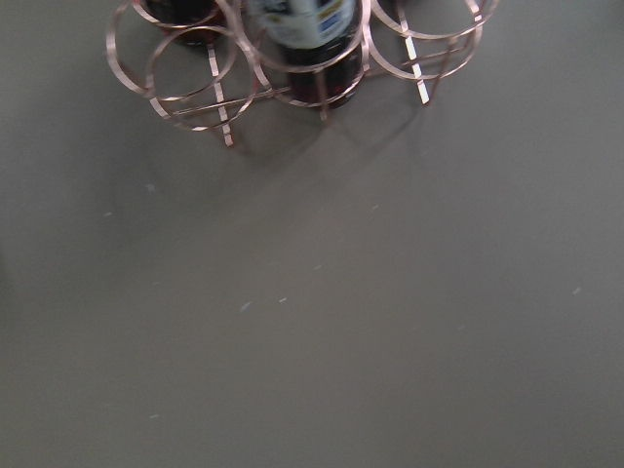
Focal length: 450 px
The point at [188, 400] has a depth from the camera of 393 millimeters.
Measured from the camera, the point at [69, 61] is 430 millimeters away.
The distance between the lens and the point at [118, 96] is 424 millimeters.
In camera coordinates, the point at [315, 144] has a depth of 405 millimeters.
